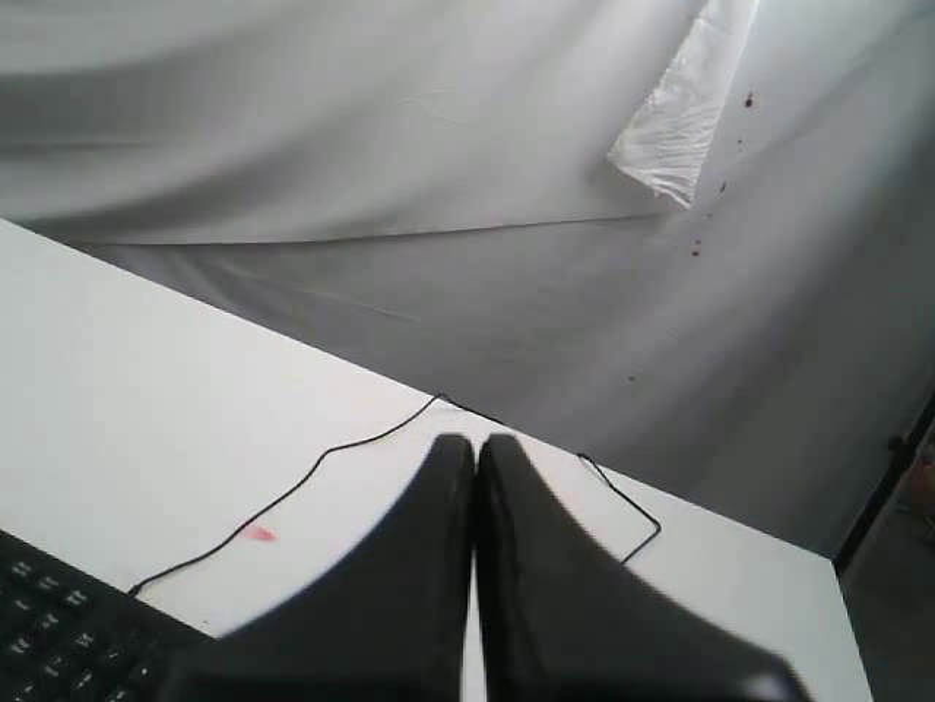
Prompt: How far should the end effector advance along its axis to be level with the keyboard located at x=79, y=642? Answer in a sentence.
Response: For the fingertips to be even with the keyboard located at x=79, y=642, the arm must advance 20.4 centimeters.

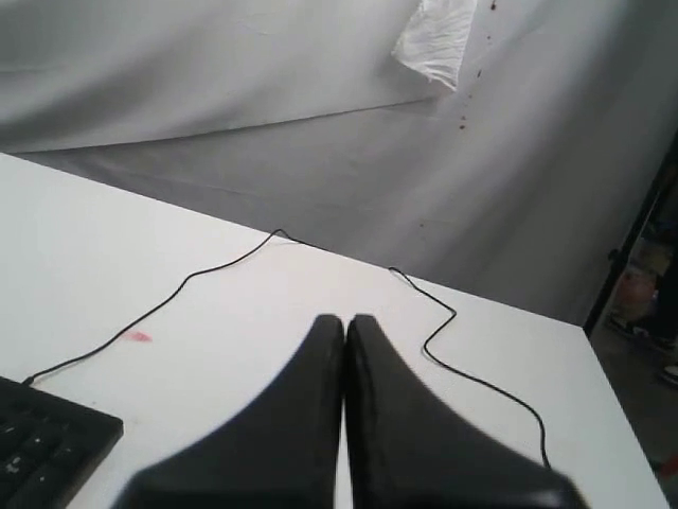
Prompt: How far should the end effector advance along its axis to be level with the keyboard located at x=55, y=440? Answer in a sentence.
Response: For the fingertips to be even with the keyboard located at x=55, y=440, the arm must advance 16.0 centimeters.

